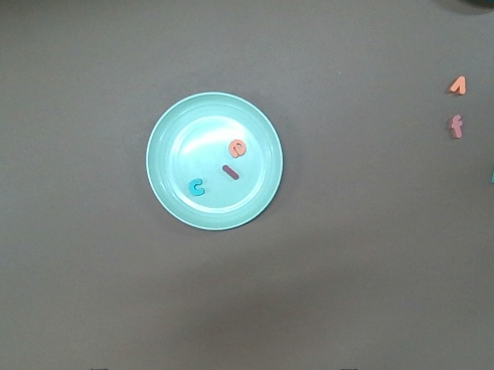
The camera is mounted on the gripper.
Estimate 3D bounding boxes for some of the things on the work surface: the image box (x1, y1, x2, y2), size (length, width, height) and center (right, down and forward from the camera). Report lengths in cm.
blue plate: [146, 92, 283, 230]; [19.4, 19.2, 2.0]; [-4.7, -3.3, 58.8] cm

